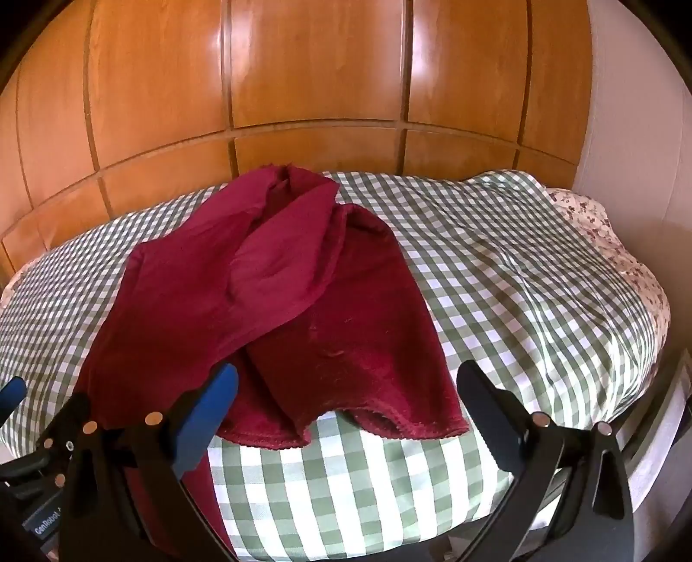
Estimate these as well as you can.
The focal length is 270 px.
> Could you estimate how far the spot at <504, 361> is from the camera?
Options: 35.3 cm | 21.0 cm | 59.4 cm
21.0 cm
> Could you estimate how far the spot at <407, 75> is from the camera?
Options: 61.9 cm | 43.9 cm
43.9 cm
> Could you estimate how far the spot at <250, 360> is from the camera?
Options: 38.9 cm | 19.6 cm
19.6 cm
> Could you estimate how far the spot at <177, 369> is from the camera?
Options: 8.3 cm | 16.9 cm
16.9 cm
> Could you estimate how far the spot at <426, 339> is from the camera?
Options: 5.4 cm | 10.8 cm | 21.7 cm
21.7 cm
> Could you estimate how far the spot at <266, 200> is from the camera?
Options: 71.6 cm | 42.0 cm | 122.0 cm
42.0 cm
> Report the depth value at the spot at <488, 390>.
Options: 15.0 cm | 8.0 cm
8.0 cm
